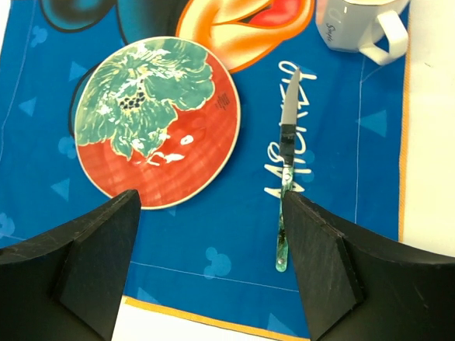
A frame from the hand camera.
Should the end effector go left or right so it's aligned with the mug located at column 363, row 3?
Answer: right
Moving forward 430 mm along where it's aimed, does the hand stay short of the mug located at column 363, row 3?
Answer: no
